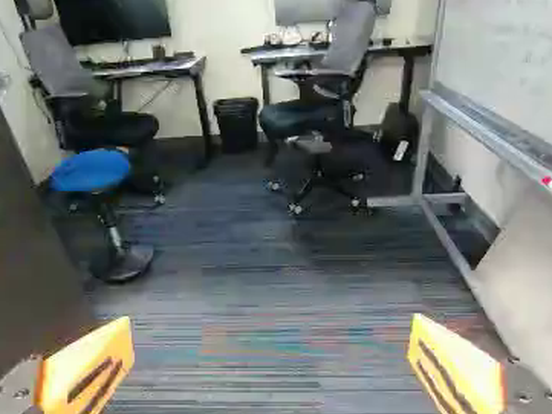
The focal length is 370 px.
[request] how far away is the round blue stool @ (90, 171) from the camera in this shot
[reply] I'd say 1.527 m.
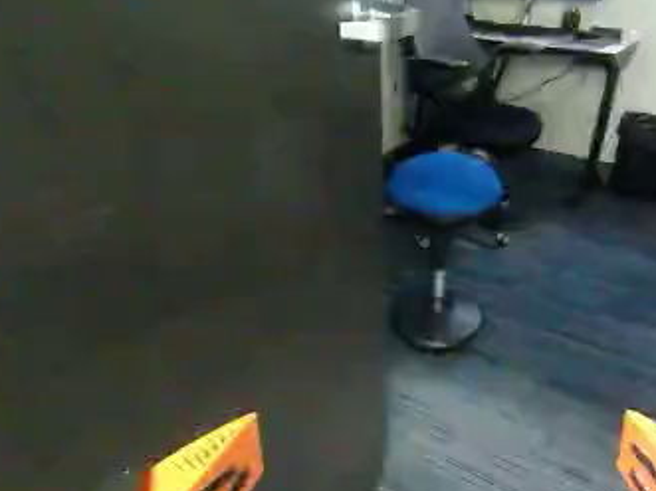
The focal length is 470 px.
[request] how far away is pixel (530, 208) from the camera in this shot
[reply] I'd say 2.366 m.
